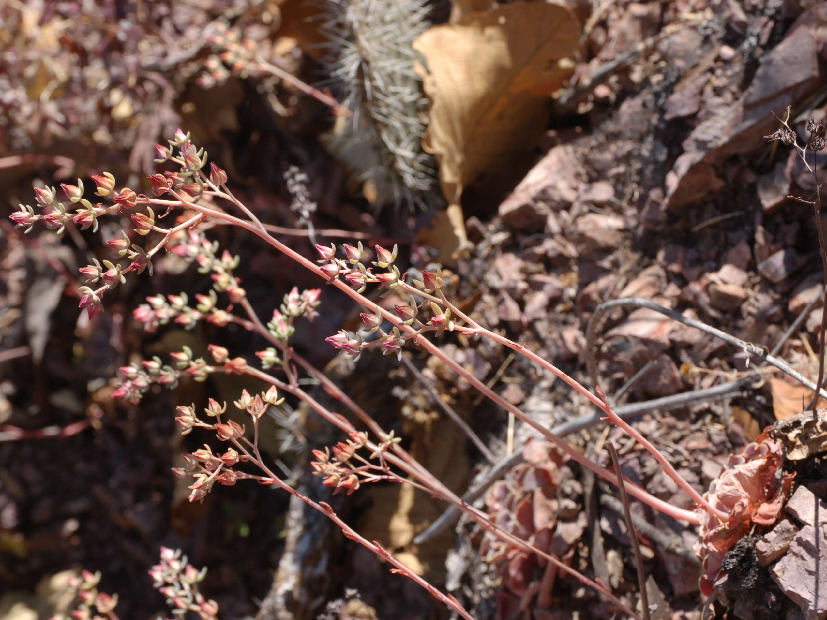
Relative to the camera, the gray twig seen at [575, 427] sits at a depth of 22.4cm.
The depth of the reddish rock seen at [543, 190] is 27.9cm.
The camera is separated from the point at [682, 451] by 22.6cm.
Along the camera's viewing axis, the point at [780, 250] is 22.5cm out.
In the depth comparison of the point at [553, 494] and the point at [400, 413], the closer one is the point at [553, 494].
